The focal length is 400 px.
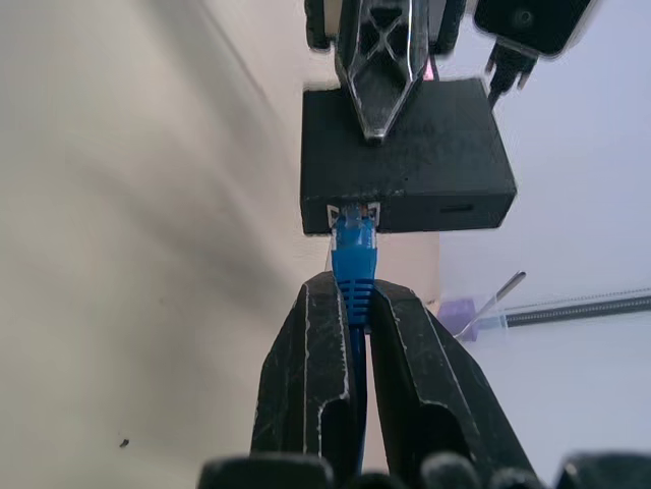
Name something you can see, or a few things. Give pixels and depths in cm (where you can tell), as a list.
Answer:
- blue Ethernet cable (354, 255)
- box (407, 153): 11.3 cm

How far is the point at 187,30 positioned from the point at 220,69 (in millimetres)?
33

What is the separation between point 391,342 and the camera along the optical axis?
0.232ft

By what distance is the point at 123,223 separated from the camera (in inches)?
7.42

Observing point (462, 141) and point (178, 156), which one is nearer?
point (462, 141)

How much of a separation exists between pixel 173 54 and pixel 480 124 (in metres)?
0.212

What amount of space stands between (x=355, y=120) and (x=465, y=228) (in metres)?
0.046

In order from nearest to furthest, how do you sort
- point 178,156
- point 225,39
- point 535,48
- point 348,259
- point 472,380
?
point 472,380 < point 348,259 < point 535,48 < point 178,156 < point 225,39

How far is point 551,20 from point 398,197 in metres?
0.114

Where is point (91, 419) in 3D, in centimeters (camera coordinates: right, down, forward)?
(-9.1, 7.0, 15.8)

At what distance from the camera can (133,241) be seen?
0.190m

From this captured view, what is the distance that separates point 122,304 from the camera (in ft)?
0.588

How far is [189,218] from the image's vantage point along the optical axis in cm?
22.6

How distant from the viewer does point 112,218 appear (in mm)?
184

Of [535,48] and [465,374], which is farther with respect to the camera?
[535,48]

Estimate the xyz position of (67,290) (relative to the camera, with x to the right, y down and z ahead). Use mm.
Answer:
(-102, 19, 160)

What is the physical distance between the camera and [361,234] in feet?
0.346

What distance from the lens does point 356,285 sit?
0.304ft
